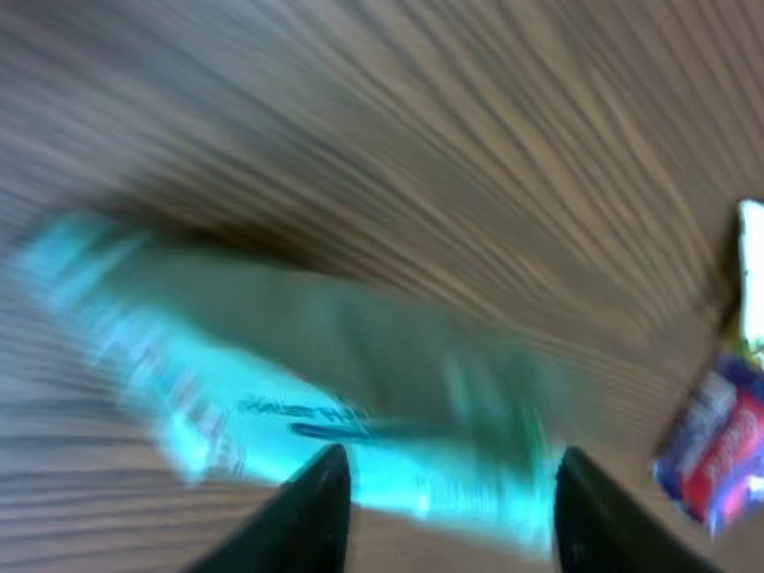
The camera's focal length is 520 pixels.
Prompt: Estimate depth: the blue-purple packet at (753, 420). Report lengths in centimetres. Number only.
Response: 33.4

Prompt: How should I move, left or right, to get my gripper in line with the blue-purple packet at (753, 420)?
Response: right

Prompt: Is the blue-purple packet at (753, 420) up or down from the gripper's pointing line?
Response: down

